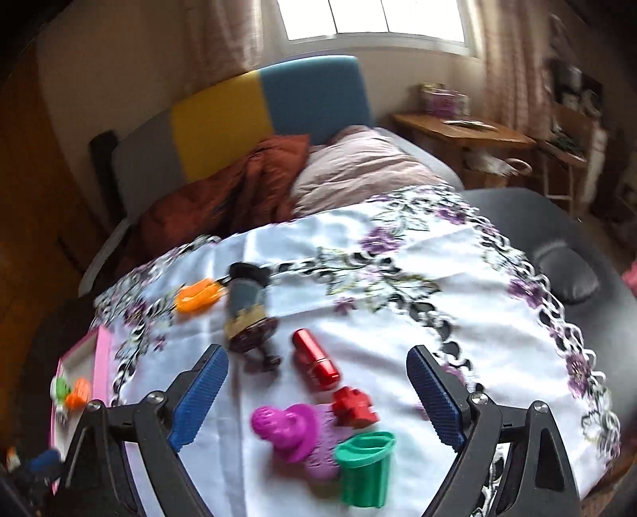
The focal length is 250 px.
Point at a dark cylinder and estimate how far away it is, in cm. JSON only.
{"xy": [247, 292], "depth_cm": 27.9}
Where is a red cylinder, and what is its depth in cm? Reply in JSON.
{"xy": [316, 359], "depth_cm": 22.3}
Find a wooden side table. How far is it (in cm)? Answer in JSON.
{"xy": [462, 132], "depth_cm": 65.0}
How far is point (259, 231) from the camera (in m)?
0.43
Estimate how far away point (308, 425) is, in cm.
17.5
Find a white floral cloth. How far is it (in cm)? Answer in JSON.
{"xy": [398, 318], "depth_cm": 26.0}
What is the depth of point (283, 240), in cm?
39.8
